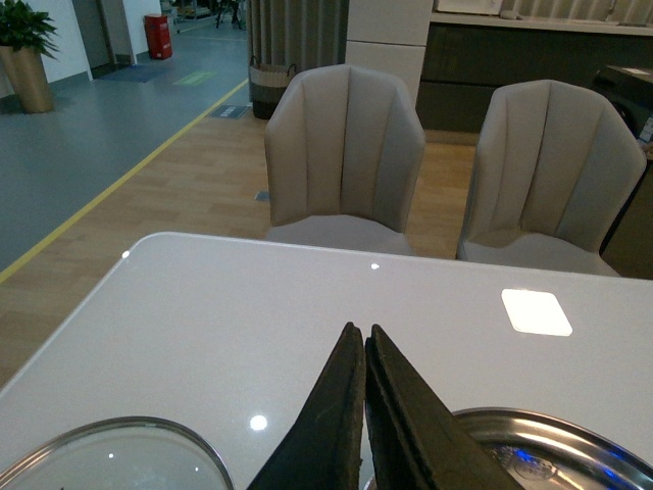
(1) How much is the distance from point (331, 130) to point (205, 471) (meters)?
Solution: 1.068 meters
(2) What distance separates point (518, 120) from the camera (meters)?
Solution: 1.201 meters
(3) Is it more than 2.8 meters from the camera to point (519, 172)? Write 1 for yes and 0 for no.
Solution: 0
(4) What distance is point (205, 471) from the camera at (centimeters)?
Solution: 37.7 centimeters
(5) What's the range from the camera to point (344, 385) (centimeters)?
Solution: 7.6 centimeters
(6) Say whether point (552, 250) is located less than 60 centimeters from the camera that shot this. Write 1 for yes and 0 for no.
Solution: 0
